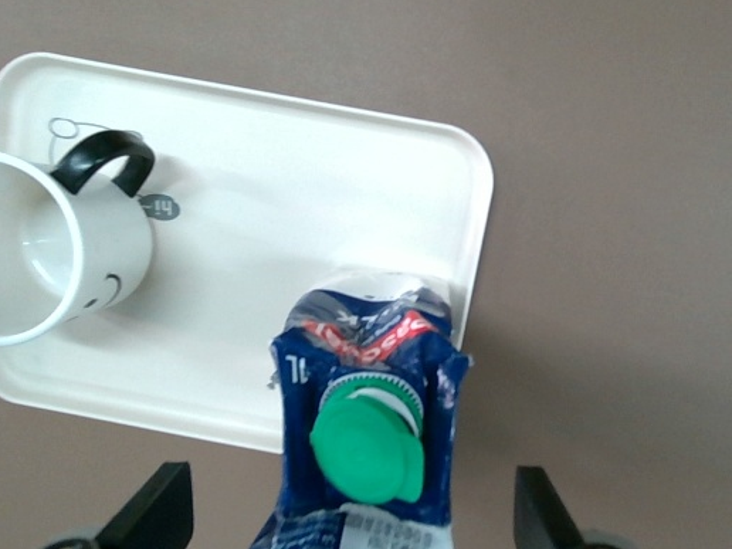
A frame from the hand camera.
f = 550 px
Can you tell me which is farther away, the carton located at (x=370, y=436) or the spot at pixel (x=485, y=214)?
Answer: The spot at pixel (x=485, y=214).
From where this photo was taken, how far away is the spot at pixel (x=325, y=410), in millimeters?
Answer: Around 162 millimeters.
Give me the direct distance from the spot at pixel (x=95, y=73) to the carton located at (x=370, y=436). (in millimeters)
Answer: Around 309 millimeters.
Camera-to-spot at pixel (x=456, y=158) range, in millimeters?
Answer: Around 336 millimeters.
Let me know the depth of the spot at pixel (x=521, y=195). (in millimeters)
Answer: Around 337 millimeters.
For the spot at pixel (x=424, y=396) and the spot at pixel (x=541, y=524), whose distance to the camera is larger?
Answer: The spot at pixel (x=424, y=396).
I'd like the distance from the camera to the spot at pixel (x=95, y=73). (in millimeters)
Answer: Around 350 millimeters.
